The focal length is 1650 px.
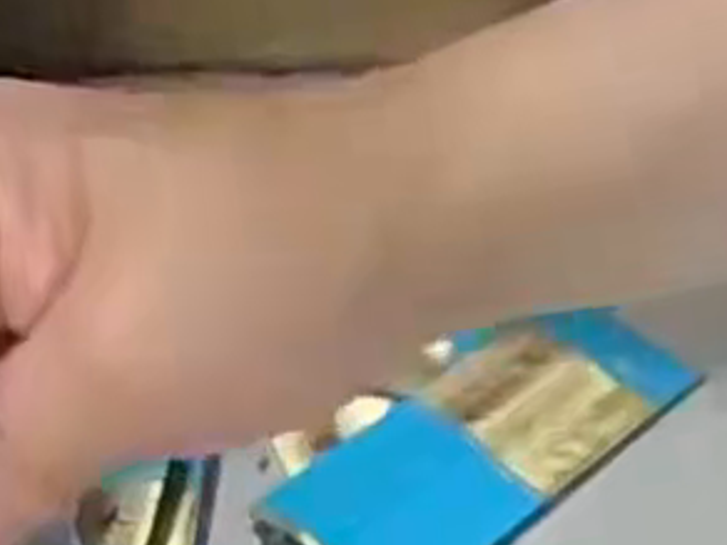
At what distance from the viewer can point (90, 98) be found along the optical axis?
0.835 feet

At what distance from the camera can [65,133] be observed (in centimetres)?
24.6

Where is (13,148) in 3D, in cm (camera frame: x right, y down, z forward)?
(-5.0, -1.8, 24.5)

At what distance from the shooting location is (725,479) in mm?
458

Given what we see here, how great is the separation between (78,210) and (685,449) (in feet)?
0.865

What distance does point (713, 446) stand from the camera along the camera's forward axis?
464 millimetres

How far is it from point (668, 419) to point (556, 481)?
0.040m

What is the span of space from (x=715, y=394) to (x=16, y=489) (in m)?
0.270

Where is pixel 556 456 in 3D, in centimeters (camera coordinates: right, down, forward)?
(5.3, 5.1, 45.3)

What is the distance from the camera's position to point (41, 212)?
9.61 inches

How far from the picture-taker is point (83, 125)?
9.76 inches

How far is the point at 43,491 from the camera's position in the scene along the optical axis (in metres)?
0.248

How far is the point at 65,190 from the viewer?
244 mm

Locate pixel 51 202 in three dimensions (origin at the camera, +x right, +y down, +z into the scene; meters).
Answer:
(-0.045, -0.010, 0.244)

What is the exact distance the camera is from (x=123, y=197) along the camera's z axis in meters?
0.245
